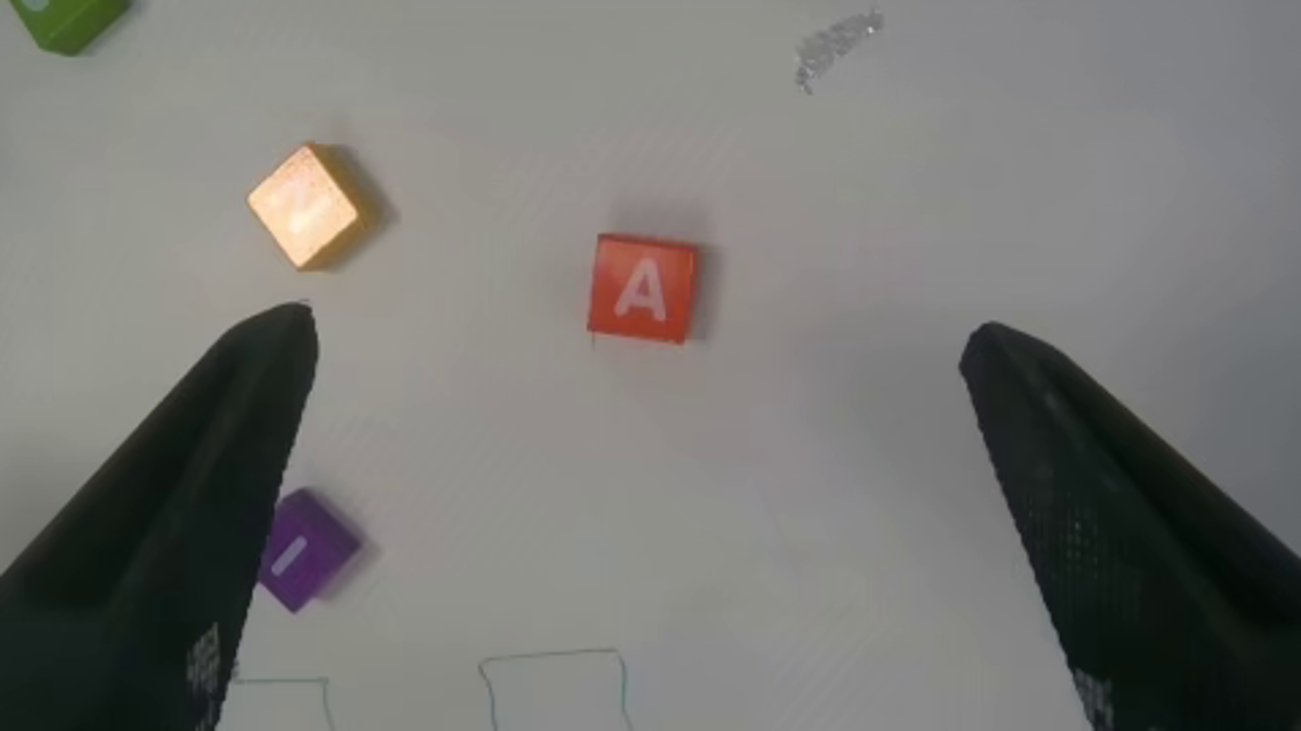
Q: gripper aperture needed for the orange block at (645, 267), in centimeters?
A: about 3.1 centimeters
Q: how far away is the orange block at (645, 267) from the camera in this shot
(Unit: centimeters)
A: about 26.4 centimeters
